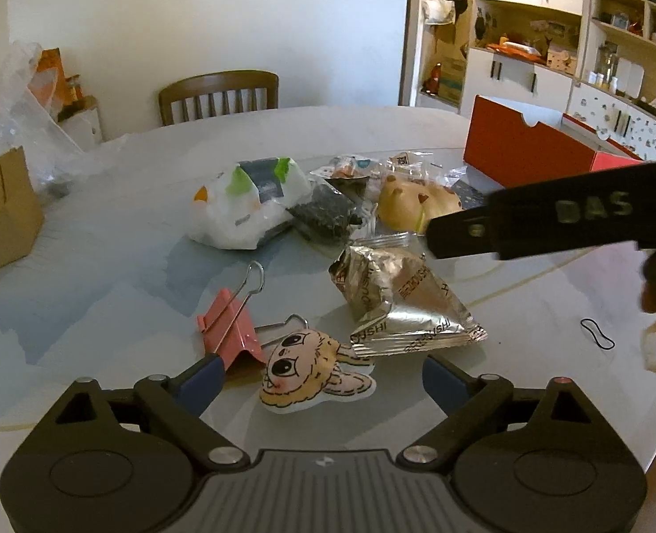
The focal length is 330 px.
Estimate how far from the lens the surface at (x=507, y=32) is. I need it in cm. 195.1 centimetres
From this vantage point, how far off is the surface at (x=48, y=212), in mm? 324 millimetres
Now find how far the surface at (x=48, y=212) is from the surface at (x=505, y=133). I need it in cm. 62.8 centimetres
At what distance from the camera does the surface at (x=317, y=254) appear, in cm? 26.8 centimetres
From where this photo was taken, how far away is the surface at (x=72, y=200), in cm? 34.6 centimetres
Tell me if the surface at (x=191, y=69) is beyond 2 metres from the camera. no
